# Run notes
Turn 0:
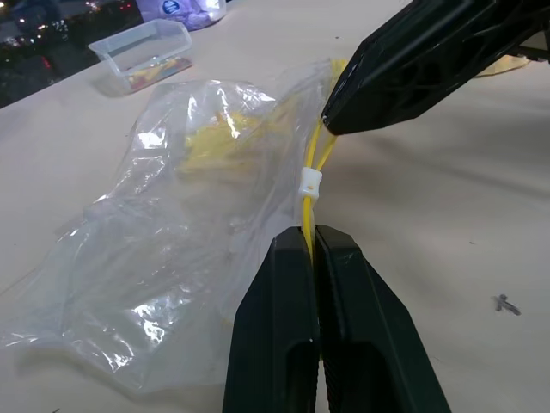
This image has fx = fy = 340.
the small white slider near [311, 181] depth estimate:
0.102 meters
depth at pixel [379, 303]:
0.066 meters
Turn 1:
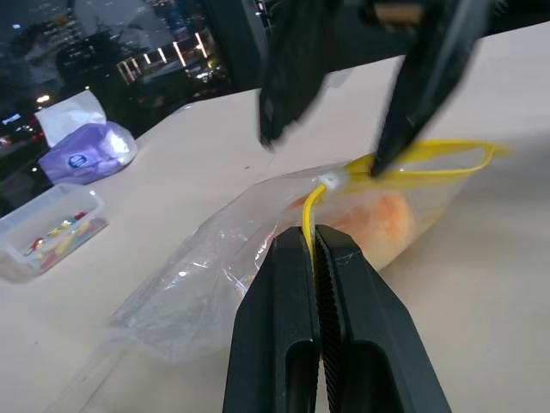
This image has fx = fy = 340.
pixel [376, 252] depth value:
0.149 meters
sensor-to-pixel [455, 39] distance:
0.100 meters
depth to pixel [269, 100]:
0.137 meters
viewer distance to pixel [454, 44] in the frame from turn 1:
0.100 meters
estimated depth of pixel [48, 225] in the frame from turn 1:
0.410 meters
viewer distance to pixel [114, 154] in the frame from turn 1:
0.520 meters
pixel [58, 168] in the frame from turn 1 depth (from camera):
0.498 meters
